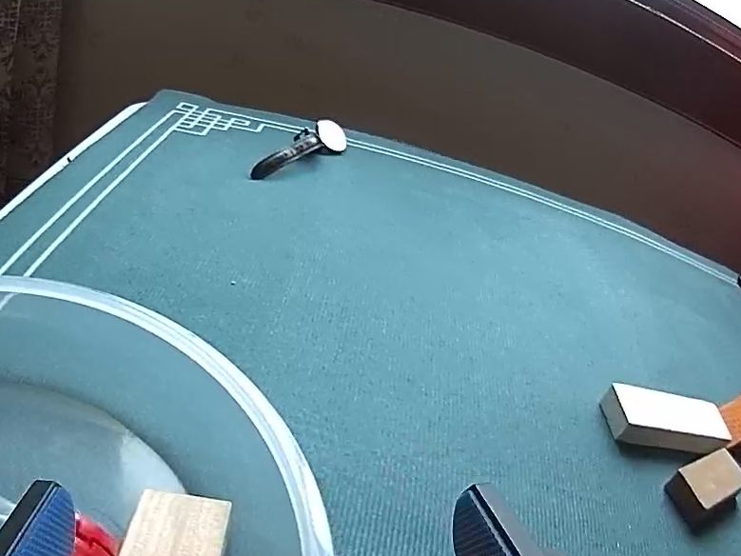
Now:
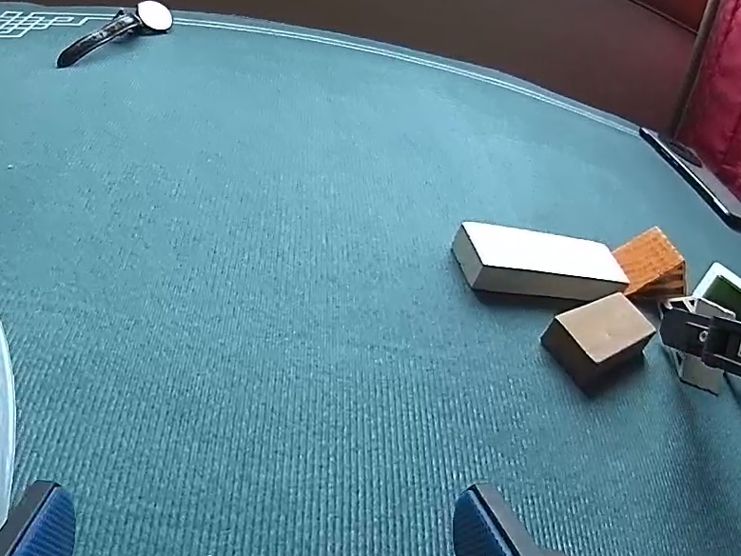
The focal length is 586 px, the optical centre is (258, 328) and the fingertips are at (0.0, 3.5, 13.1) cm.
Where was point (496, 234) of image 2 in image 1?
[638, 396]
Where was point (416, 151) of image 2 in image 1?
[565, 303]
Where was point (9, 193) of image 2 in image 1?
[237, 311]
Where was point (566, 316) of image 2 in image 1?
[686, 469]
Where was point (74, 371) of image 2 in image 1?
[327, 491]
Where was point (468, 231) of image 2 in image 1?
[617, 392]
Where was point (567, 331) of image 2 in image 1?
[686, 482]
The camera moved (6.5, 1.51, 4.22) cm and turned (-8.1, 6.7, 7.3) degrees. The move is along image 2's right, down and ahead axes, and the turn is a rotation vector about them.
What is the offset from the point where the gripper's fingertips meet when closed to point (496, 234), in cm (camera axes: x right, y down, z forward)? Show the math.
In image 1: (638, 396)
Lens distortion: too large to triangulate
Depth by eye ≈ 24.8 cm
Right of the camera ≈ 10.8 cm
Down from the camera ≈ -4.2 cm
Offset = (right, down, depth) - fingertips = (10.8, -4.2, 24.8) - (0.0, 3.5, 13.1) = (10.8, -7.7, 11.7) cm
Between the fingers? no
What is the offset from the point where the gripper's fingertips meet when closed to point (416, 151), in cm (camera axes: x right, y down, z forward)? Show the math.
In image 1: (565, 303)
Lens distortion: too large to triangulate
Depth by eye ≈ 32.8 cm
Right of the camera ≈ 9.3 cm
Down from the camera ≈ -10.4 cm
Offset = (right, down, depth) - fingertips = (9.3, -10.4, 32.8) - (0.0, 3.5, 13.1) = (9.3, -13.9, 19.7) cm
Between the fingers? no
